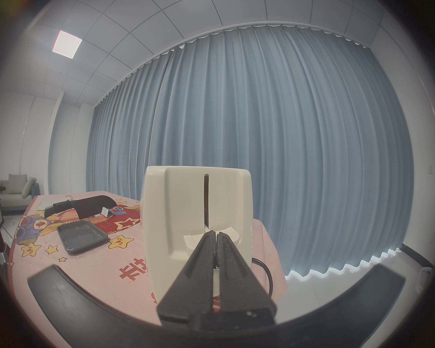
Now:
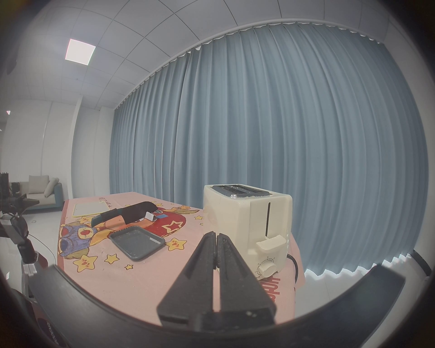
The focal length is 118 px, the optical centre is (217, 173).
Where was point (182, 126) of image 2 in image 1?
[158, 123]
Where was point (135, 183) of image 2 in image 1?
[110, 183]
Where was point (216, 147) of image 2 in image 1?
[191, 144]
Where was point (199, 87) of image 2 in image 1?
[178, 84]
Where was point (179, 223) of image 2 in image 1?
[134, 221]
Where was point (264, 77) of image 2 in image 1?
[243, 75]
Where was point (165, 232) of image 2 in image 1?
[114, 229]
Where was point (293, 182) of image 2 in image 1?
[271, 180]
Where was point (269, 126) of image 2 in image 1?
[246, 122]
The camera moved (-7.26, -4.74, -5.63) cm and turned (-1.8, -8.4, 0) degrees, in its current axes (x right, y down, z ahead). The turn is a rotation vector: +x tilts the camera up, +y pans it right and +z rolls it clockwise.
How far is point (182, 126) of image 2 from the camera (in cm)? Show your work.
Match in image 1: (158, 123)
Lens distortion: too large to triangulate
Depth by eye ~ 128.6 cm
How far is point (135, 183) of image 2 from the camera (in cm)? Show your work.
Match in image 1: (110, 183)
Lens distortion: too large to triangulate
Depth by eye ~ 186.3 cm
